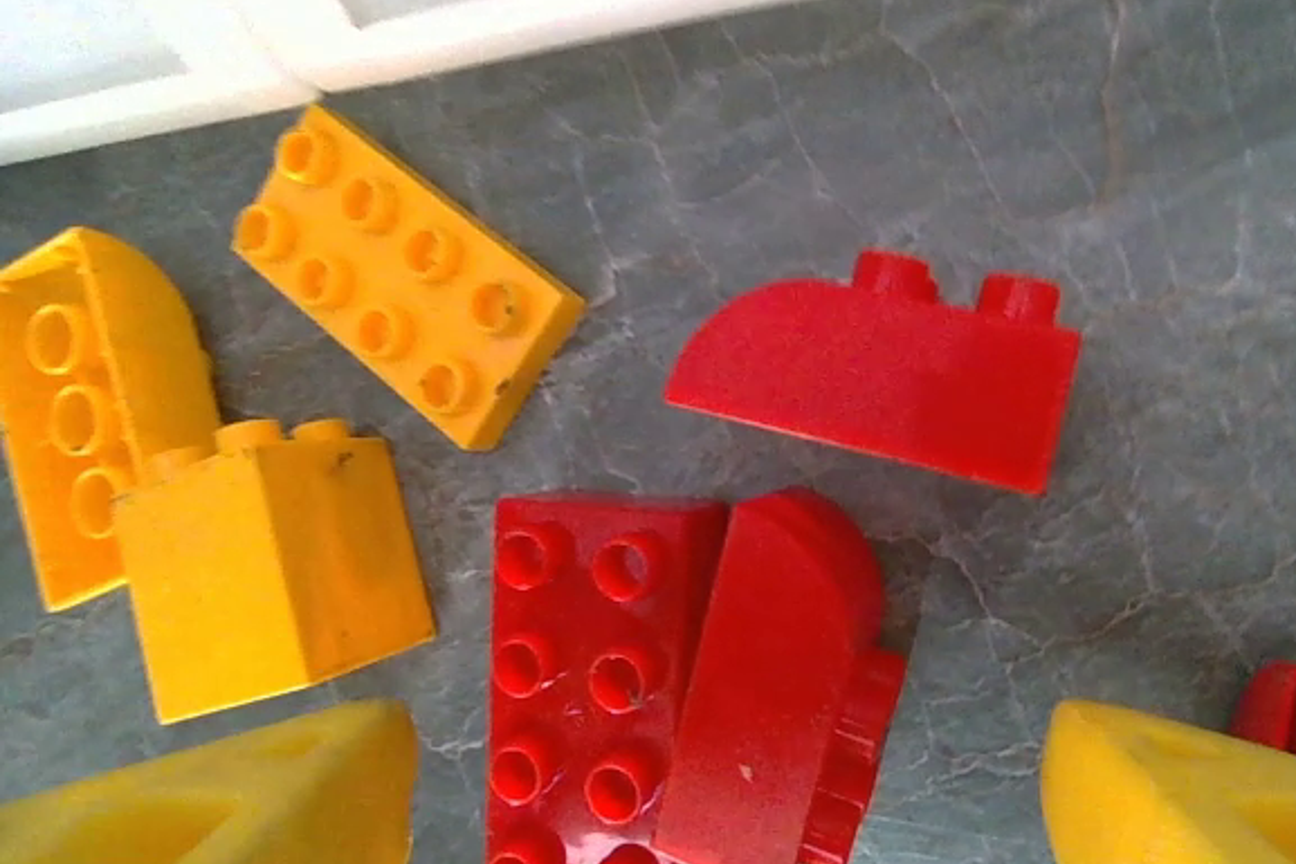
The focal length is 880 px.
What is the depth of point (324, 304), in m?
0.151
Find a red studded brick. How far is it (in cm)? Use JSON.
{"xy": [589, 739], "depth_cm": 12.9}
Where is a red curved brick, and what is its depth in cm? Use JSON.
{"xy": [773, 703], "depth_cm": 10.8}
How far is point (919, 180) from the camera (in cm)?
13.3
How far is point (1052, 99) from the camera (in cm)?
12.8
